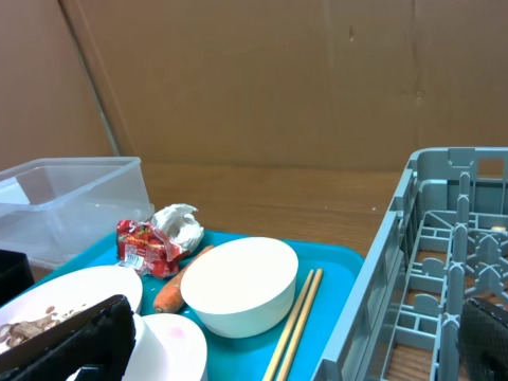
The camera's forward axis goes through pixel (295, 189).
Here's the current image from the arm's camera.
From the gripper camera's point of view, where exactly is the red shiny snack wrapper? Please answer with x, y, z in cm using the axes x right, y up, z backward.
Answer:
(-19.5, -8.7, -45.5)
